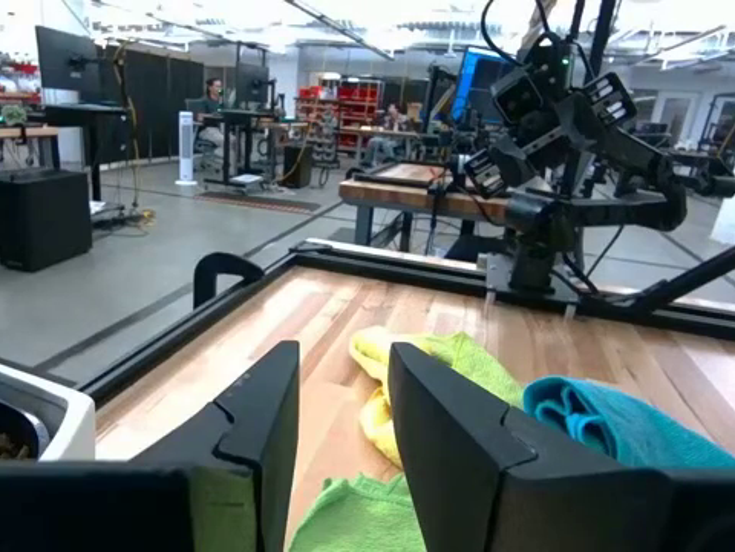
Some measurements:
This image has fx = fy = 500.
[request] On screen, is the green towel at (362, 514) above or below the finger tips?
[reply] below
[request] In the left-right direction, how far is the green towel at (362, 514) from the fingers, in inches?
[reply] right by 0.9 inches
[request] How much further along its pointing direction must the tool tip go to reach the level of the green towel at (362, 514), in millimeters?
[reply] around 144 millimeters
